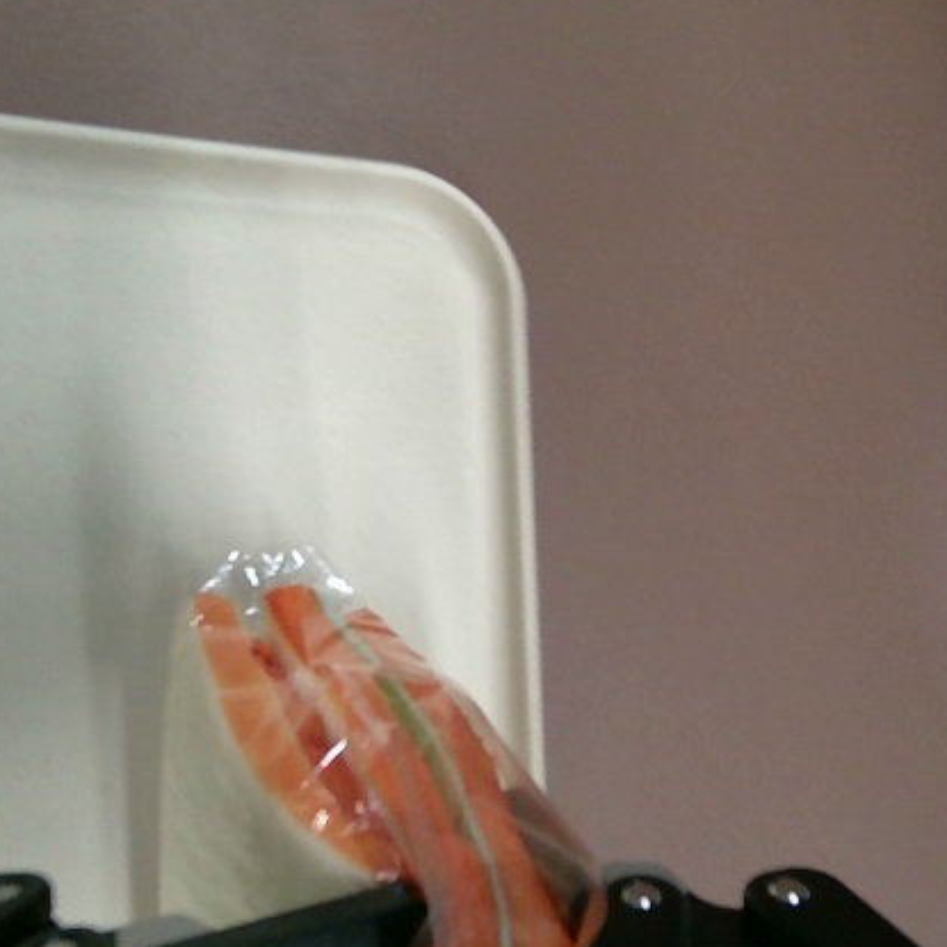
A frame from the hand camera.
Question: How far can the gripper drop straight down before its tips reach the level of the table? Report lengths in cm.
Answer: The drop is 8 cm.

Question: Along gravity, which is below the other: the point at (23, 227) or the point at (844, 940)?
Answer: The point at (23, 227) is lower.

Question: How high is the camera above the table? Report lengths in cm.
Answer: The camera is at 23 cm.

